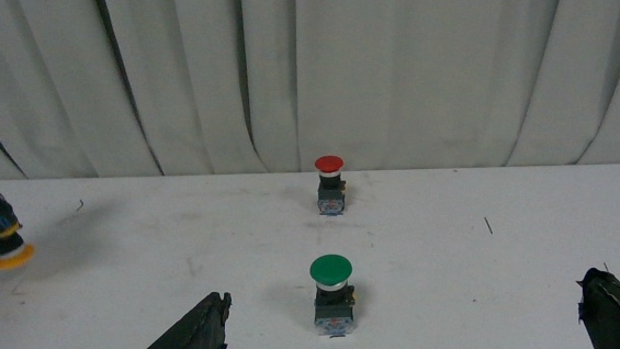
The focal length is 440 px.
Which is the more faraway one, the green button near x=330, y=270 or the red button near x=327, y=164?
the red button
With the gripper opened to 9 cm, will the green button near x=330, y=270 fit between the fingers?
yes
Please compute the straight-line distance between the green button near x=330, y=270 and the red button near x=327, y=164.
around 21.9 cm
